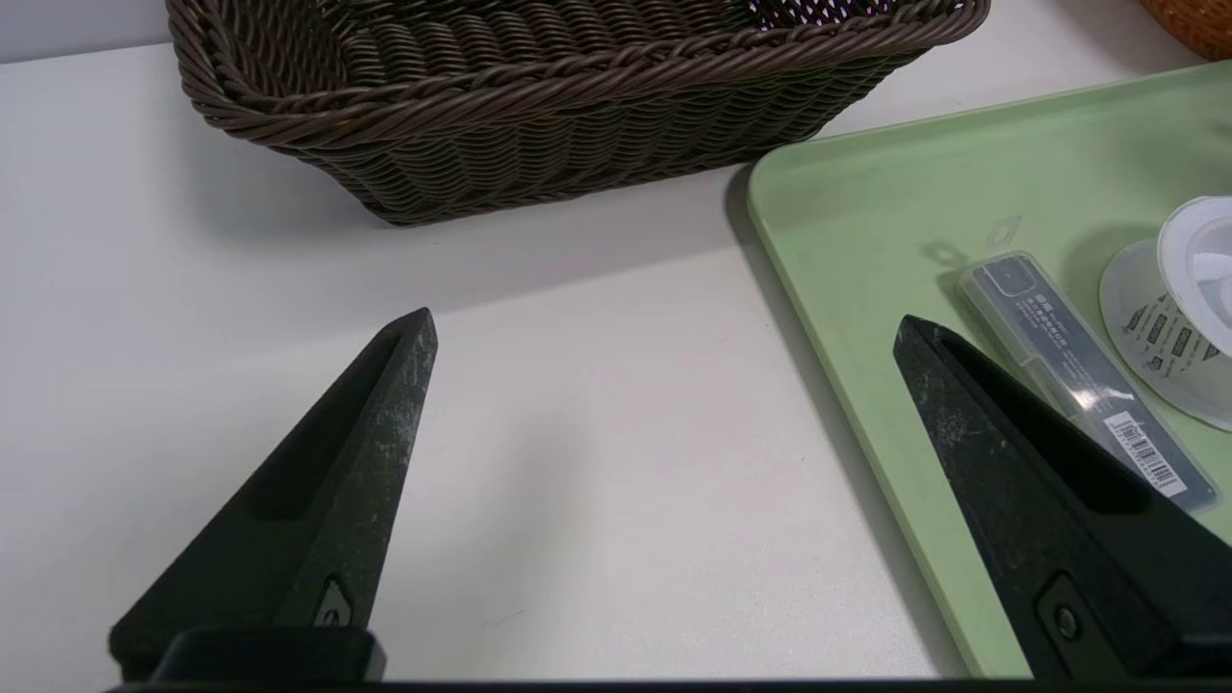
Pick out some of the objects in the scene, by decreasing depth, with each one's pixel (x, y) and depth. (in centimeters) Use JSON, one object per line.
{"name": "green tray", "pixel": [862, 232], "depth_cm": 30.3}
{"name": "clear plastic case", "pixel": [1038, 328], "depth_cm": 26.6}
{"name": "brown wicker basket", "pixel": [423, 111], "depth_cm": 19.4}

